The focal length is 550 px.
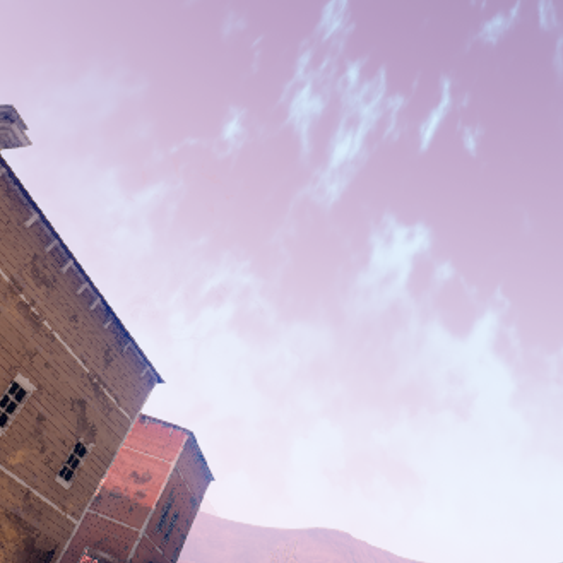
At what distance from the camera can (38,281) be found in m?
17.2

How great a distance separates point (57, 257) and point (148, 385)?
7644 millimetres

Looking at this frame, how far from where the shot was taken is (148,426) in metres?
35.7

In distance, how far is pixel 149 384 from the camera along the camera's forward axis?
23.3 m

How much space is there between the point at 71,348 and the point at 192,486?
2239cm

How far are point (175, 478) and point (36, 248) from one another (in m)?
22.1

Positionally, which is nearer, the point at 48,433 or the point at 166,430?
the point at 48,433

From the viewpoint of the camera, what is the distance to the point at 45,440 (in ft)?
60.2

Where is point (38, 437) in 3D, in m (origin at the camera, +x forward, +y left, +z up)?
(18.03, 7.92, -5.00)

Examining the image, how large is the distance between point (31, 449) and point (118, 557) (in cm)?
1646

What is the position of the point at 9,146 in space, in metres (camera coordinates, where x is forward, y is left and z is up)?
(15.49, 7.90, 3.95)

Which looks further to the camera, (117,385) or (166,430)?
(166,430)

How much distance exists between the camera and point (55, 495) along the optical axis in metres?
19.1

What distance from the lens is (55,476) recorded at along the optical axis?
1890 cm

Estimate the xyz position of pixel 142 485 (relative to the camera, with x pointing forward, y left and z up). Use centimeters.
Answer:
(3342, 833, -1203)

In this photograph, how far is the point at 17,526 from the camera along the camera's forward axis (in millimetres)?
17730

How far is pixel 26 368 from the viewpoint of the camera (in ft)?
56.5

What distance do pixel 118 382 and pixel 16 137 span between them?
10.1 m

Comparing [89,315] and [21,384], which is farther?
[89,315]

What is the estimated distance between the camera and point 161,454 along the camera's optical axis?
34.5m

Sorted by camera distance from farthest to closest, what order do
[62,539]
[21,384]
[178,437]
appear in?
1. [178,437]
2. [62,539]
3. [21,384]

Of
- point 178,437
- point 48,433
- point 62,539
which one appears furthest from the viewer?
point 178,437

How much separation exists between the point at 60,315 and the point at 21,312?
1641mm
